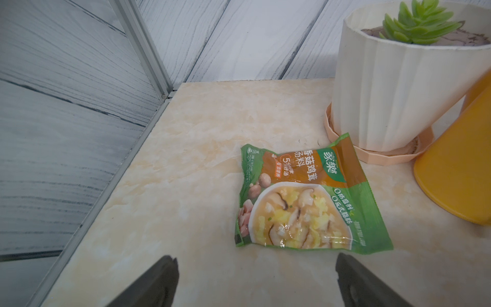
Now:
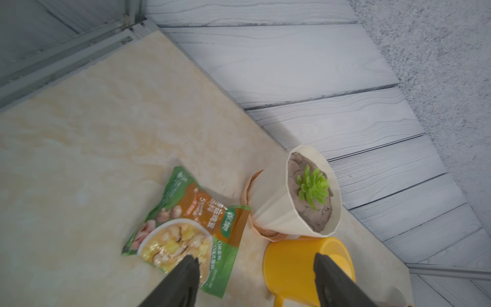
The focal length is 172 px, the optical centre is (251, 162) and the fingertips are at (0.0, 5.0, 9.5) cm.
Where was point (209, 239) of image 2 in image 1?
[320, 190]
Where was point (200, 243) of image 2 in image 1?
[312, 199]
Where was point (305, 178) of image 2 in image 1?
[396, 26]
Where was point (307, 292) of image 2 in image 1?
out of view
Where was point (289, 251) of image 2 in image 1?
[462, 140]
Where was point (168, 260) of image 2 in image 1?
[287, 232]
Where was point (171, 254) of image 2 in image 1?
[286, 225]
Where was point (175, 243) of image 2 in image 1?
[284, 211]
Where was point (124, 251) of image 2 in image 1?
[237, 242]
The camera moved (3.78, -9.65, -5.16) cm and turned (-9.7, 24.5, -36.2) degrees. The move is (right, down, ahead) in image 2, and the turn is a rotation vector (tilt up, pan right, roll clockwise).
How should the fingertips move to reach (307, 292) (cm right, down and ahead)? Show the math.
In image 1: out of view, so can't triangulate
Depth: about 23.6 cm
Right of the camera: about 7.7 cm
Down from the camera: about 16.7 cm
Offset = (right, down, depth) - fingertips = (7.7, 16.7, 23.6) - (0.0, 5.0, 9.5) = (7.7, 11.7, 14.1) cm
Between the fingers? no
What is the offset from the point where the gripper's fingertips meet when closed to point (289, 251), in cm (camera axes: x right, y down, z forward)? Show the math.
In image 1: (462, 140)
Lens distortion: small, but non-square pixels can throw off triangulation
Depth: about 28.1 cm
Right of the camera: about 6.3 cm
Down from the camera: about 13.6 cm
Offset = (right, down, depth) - fingertips = (6.3, 13.6, 28.1) - (0.0, 5.0, 9.5) = (6.3, 8.6, 18.6) cm
Between the fingers? no
